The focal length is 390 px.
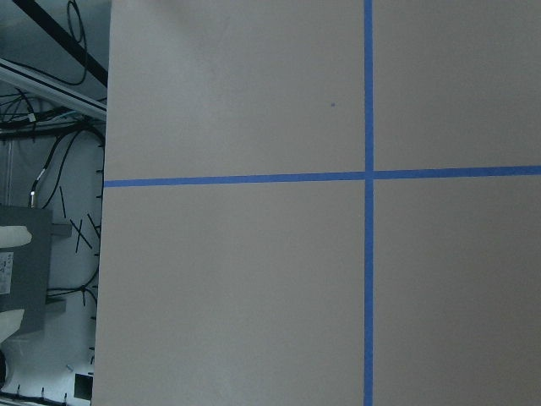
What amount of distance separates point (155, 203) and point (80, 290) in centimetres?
114.0

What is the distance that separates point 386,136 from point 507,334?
0.252 metres

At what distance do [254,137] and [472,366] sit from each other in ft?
1.223

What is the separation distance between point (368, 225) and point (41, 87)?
3.731ft

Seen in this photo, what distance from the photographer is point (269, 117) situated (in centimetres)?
52.3

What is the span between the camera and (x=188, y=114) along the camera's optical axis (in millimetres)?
565

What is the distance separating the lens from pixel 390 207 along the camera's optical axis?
46.2 centimetres

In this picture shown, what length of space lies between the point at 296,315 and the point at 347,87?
0.291 m

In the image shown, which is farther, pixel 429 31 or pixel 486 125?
pixel 429 31

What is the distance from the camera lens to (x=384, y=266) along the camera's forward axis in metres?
0.459

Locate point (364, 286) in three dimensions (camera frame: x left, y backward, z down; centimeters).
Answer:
(-11.2, -46.5, 9.7)

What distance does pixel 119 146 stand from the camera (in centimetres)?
60.1

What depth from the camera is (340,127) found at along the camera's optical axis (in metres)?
0.489

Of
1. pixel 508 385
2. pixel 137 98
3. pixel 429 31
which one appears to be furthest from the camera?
pixel 137 98

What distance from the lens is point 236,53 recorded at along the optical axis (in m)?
0.547

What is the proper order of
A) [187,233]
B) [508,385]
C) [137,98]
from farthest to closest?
[137,98], [187,233], [508,385]

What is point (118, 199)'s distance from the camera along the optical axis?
1.949 ft

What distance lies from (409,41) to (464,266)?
0.270 m

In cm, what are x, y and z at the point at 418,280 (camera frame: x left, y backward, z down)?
(-16.8, -44.5, 8.6)

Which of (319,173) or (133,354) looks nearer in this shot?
(319,173)

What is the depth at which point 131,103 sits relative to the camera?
0.600m

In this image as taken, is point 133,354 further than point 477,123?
Yes

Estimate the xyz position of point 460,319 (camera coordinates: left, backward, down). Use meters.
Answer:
(-0.207, -0.428, 0.125)
